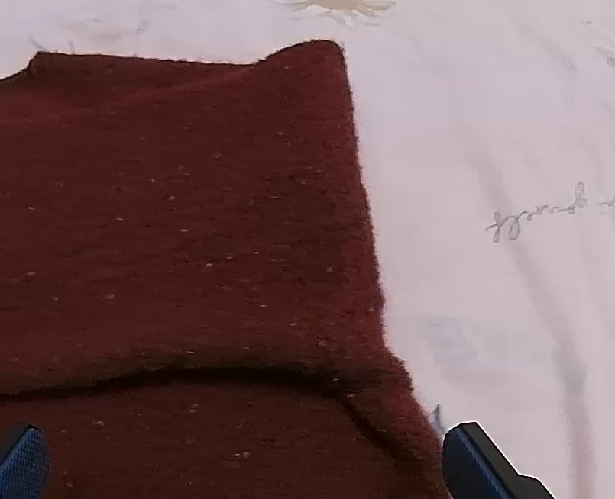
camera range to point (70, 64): 23.4cm
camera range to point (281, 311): 15.7cm
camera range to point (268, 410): 15.1cm
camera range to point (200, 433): 14.4cm
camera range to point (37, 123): 20.6cm
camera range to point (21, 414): 13.9cm
